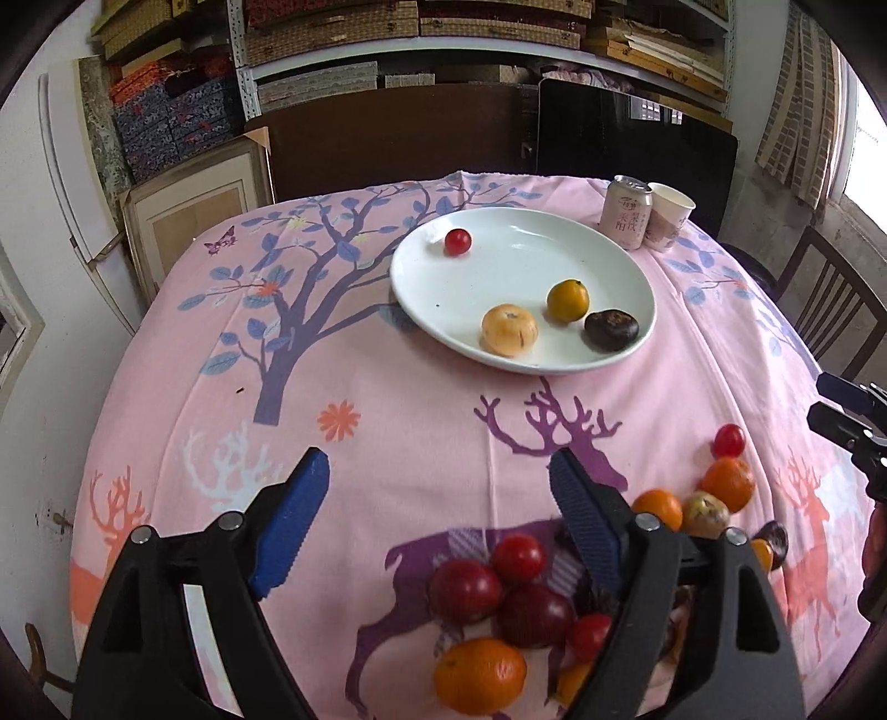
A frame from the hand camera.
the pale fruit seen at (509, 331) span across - 4.2 centimetres
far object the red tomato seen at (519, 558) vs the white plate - the white plate
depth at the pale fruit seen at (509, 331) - 24.3 centimetres
